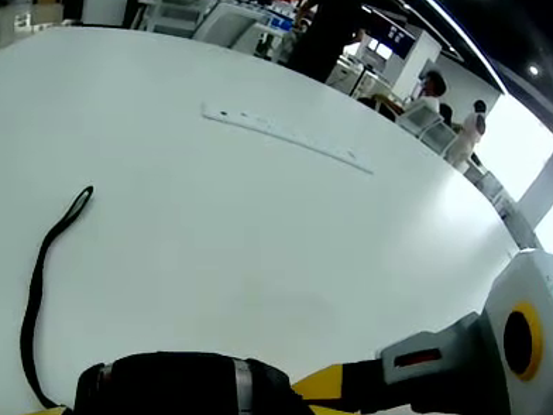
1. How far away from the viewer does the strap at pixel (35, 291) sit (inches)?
That's 5.0 in.
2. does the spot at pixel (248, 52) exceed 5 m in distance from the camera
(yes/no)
no
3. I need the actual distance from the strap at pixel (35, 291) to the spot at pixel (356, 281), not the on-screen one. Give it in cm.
Around 26.4 cm.
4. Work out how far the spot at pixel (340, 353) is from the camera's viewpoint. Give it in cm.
Maybe 20.6 cm.
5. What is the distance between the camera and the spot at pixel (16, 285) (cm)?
That's 12.6 cm.
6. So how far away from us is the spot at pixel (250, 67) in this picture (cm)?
It's about 73.2 cm away.
